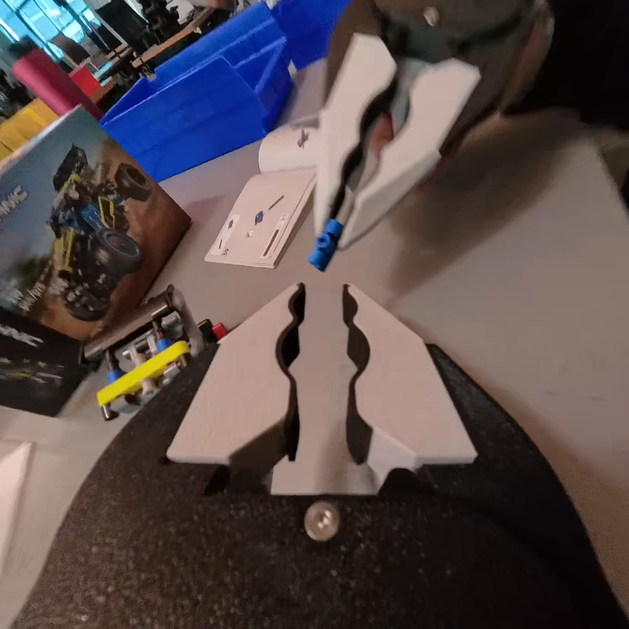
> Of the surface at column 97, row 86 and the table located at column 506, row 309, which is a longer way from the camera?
The surface at column 97, row 86
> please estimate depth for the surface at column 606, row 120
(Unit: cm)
Roughly 19.7 cm
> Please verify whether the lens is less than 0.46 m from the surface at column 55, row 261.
Yes
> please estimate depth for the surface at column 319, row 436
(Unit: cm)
Roughly 16.8 cm
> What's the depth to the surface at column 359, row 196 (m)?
Roughly 0.143 m
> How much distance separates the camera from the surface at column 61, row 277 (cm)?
Roughly 27.2 cm
